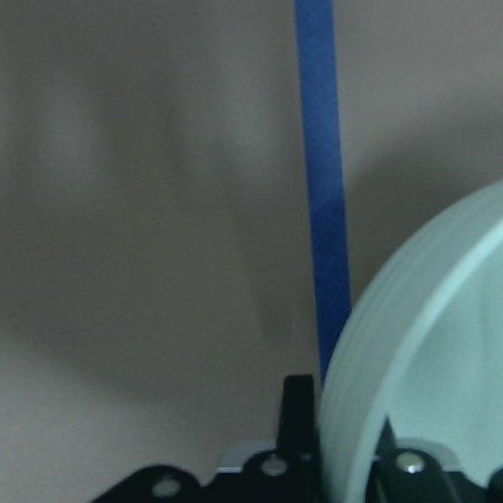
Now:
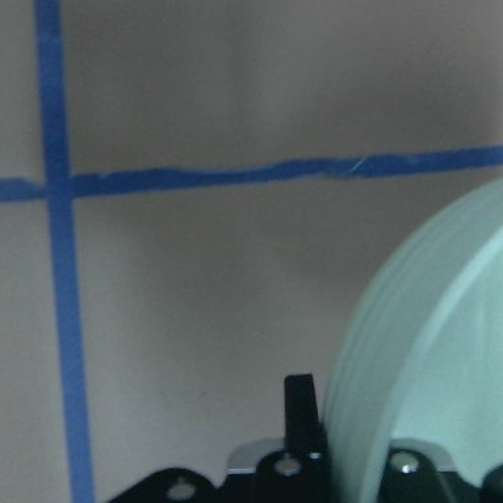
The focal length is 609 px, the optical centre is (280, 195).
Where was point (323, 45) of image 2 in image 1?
out of view
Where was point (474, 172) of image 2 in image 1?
out of view
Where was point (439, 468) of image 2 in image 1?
on the gripper
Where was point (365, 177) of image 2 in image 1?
out of view
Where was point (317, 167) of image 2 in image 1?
out of view
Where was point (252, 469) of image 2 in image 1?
on the gripper
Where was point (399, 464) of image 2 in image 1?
on the gripper
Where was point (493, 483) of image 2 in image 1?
on the gripper
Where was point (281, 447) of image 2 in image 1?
on the gripper
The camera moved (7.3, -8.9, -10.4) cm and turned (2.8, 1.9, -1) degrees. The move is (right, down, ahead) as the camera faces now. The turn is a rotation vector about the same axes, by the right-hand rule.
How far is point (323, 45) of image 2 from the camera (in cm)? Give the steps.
Match in image 1: out of view, so can't triangulate
Depth by eye ~ 27.1 cm
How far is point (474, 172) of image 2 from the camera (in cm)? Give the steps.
Match in image 1: out of view, so can't triangulate
Depth by eye ~ 29.8 cm
